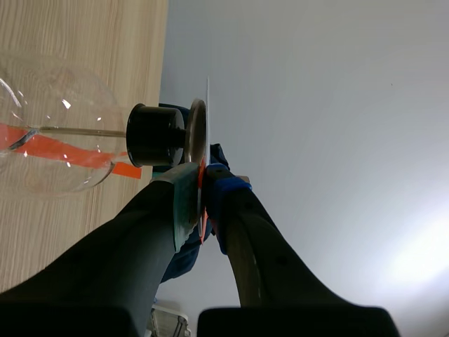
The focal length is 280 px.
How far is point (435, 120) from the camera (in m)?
0.988
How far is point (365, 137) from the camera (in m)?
1.048
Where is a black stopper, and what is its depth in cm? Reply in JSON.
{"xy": [155, 129], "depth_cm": 15.5}
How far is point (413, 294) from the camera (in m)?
1.610
